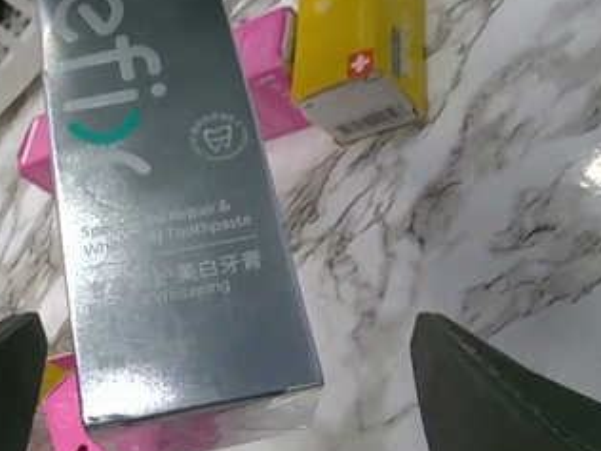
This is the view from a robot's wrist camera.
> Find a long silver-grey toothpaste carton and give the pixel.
x=160, y=155
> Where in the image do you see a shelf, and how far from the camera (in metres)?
no shelf in this image
